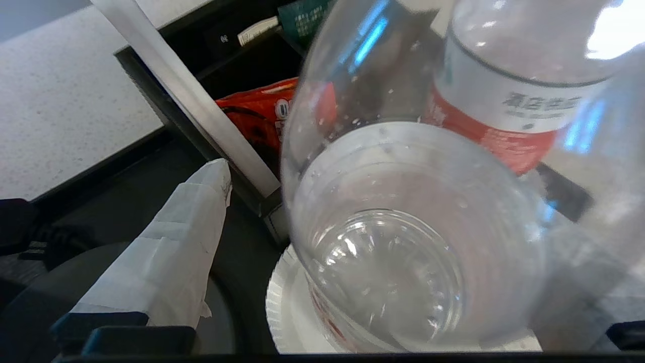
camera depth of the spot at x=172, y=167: 243 mm
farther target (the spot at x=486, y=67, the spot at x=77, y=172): The spot at x=77, y=172
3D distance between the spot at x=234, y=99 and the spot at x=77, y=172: 158 mm
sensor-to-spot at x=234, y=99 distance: 193 mm
